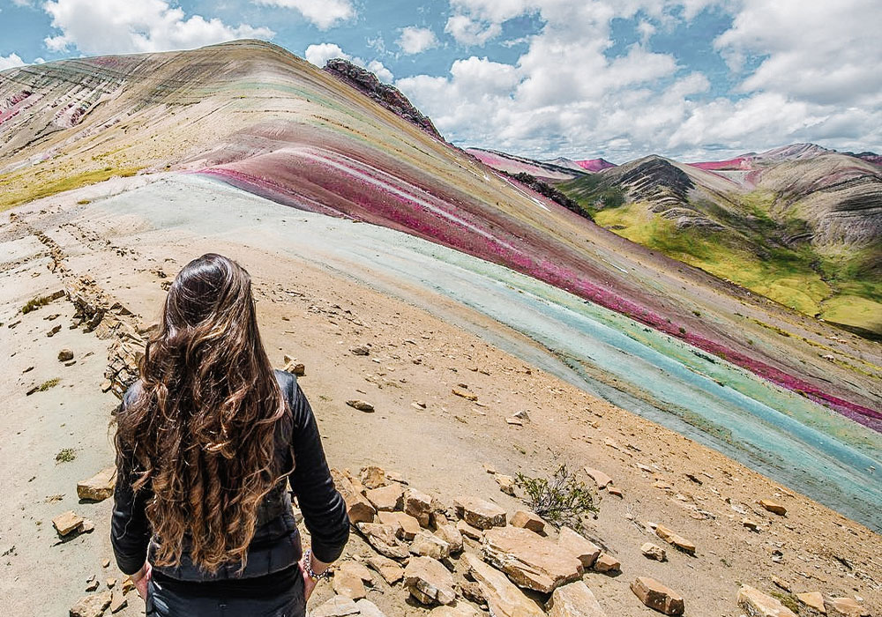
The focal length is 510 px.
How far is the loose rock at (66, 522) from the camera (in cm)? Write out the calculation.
Opposite edges: (55, 530), (82, 517)
True size ≈ 30.4 cm
Size in the image = √((82 − 55)² + (530 − 517)²) = 30 px
Depth = focal length × true size / size in the image = 510 × 30.4 / 30 = 516.8 cm
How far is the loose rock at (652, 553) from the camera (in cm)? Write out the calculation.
Opposite edges: (640, 548), (666, 555)
True size ≈ 39.0 cm
Size in the image = √((666 − 640)² + (555 − 548)²) = 27 px
Depth = focal length × true size / size in the image = 510 × 39.0 / 27 = 736.7 cm
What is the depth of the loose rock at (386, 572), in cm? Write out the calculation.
Opposite edges: (373, 556), (401, 582)
True size ≈ 36.9 cm
Size in the image = √((401 − 373)² + (582 − 556)²) = 38 px
Depth = focal length × true size / size in the image = 510 × 36.9 / 38 = 495.2 cm
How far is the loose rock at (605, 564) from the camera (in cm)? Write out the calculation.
Opposite edges: (593, 565), (621, 565)
True size ≈ 34.1 cm
Size in the image = 621 − 593 = 28 px
Depth = focal length × true size / size in the image = 510 × 34.1 / 28 = 621.1 cm
